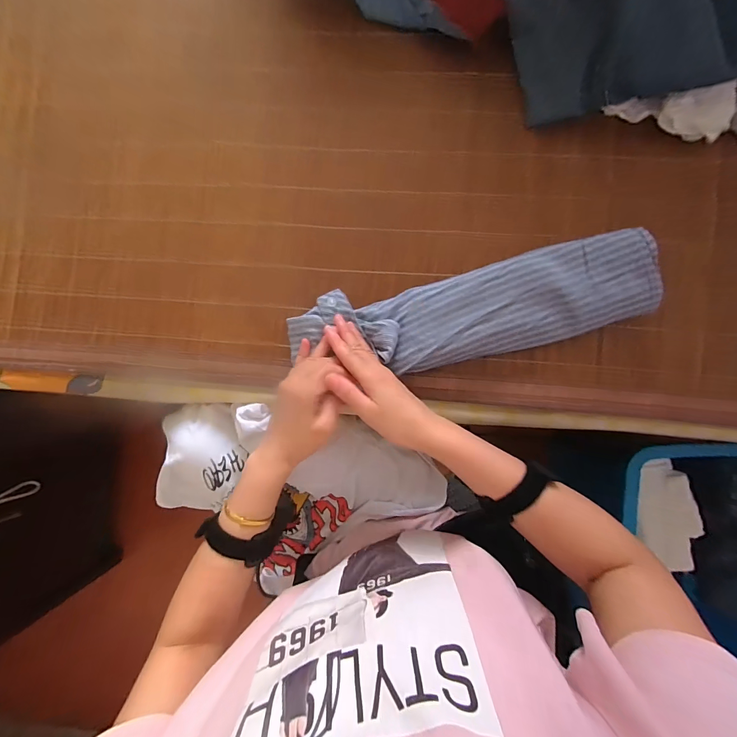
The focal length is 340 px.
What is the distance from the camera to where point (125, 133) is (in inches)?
17.45

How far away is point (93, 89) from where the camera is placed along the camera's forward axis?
1.464 feet

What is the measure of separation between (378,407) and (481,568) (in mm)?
175

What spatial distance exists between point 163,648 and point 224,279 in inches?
15.57

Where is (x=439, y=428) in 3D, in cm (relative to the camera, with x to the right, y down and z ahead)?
(7.0, 5.9, 33.1)

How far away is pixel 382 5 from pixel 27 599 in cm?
114.0

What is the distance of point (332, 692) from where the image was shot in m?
0.220

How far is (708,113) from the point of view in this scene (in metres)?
0.362

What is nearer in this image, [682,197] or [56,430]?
[682,197]

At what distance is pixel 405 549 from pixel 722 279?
1.530ft

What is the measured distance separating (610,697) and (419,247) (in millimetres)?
413

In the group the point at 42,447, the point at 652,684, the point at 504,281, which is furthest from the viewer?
the point at 42,447

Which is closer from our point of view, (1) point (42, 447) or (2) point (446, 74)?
(2) point (446, 74)

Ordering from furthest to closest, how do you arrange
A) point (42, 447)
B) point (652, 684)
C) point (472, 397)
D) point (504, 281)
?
point (42, 447), point (472, 397), point (504, 281), point (652, 684)

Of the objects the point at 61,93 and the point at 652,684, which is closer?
the point at 652,684

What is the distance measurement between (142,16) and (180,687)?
30.40 inches

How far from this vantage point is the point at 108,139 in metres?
0.444

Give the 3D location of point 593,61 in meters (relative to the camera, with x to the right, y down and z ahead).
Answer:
(0.232, -0.316, 0.349)

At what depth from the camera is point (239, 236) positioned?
43.6 centimetres

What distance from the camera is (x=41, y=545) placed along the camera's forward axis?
2.229 ft

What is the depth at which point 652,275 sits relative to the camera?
345 mm

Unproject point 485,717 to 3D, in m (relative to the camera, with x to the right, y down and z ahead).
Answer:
(0.066, 0.196, 0.190)

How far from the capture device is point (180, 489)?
1.585 feet
